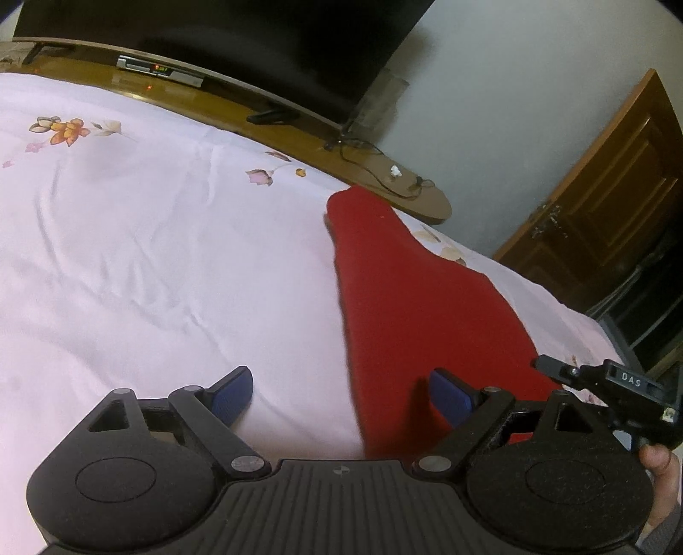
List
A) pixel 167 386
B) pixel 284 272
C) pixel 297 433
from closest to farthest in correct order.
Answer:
pixel 167 386 → pixel 297 433 → pixel 284 272

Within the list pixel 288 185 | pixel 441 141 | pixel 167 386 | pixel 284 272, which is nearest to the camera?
pixel 167 386

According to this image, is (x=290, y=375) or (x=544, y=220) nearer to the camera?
(x=290, y=375)

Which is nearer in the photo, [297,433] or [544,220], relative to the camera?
[297,433]

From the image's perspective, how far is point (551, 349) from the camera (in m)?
0.47

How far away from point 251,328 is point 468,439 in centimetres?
13.6

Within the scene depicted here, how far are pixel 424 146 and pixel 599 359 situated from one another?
92.4cm

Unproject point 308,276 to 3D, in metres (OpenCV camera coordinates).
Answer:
(-0.025, -0.014, 0.235)

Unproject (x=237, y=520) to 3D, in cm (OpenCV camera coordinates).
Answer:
(-1.8, 3.9, 4.3)

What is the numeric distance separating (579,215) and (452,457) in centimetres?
153.7

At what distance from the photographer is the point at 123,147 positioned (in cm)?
21.2

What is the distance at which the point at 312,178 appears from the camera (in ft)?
1.21

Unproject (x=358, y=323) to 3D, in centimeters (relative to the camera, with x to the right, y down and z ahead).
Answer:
(1.0, 1.7, 18.9)

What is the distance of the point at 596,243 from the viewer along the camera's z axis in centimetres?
120.2

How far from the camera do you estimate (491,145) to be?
41.69 inches

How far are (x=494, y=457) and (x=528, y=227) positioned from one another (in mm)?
1417

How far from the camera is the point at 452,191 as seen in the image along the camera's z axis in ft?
3.95

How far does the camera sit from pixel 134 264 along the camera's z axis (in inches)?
6.01

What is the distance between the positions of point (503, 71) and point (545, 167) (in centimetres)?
49.0

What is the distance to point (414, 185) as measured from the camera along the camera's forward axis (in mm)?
972

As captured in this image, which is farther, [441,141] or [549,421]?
[441,141]

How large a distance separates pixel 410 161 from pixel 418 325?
106.6 cm

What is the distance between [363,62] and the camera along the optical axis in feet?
2.06
